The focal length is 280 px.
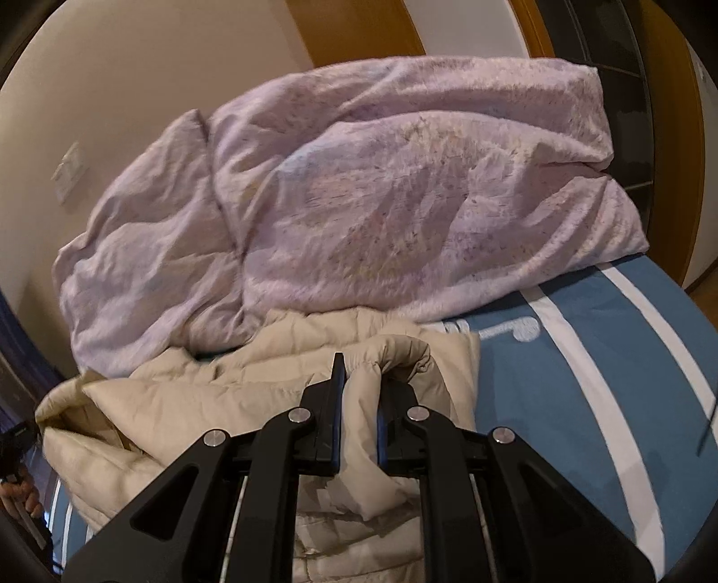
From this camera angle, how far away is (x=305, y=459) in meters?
0.06

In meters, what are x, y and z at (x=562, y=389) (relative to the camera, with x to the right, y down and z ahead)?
(0.135, 0.064, 0.139)

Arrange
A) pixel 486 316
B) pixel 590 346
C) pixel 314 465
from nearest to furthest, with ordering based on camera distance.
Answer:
pixel 314 465
pixel 590 346
pixel 486 316

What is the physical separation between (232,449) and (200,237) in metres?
0.23

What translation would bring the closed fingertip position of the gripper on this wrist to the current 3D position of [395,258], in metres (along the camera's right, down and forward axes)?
(0.027, -0.062, 0.076)

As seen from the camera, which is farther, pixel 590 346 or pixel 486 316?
pixel 486 316

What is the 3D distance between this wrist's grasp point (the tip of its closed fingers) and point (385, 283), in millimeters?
99

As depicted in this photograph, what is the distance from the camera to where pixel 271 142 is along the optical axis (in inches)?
8.69

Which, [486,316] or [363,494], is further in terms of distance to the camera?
[486,316]

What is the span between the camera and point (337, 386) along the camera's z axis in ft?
0.29

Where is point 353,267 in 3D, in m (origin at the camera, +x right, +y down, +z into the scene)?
(-0.004, -0.020, 0.217)

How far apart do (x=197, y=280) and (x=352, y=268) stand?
17.5 cm

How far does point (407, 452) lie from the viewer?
64mm

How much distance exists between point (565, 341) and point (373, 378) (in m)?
0.16

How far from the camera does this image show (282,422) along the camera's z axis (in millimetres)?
70

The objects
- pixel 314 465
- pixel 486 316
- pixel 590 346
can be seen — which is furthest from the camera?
pixel 486 316

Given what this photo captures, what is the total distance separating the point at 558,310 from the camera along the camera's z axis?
18.1 cm

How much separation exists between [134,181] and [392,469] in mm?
368

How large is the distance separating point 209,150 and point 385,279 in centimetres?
21.7

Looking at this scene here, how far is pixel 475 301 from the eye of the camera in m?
0.20

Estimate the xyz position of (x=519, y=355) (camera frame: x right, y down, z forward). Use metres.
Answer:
(0.116, 0.045, 0.172)

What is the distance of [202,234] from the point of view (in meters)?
0.24

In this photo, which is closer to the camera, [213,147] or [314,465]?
[314,465]

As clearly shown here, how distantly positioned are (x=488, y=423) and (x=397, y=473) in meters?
0.12

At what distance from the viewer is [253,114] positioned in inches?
8.01

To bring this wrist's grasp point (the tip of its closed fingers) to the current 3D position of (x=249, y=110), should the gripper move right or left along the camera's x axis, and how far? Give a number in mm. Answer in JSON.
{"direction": "left", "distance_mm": 103}

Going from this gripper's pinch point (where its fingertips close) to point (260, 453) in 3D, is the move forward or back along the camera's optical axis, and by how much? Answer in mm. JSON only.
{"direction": "back", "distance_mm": 72}
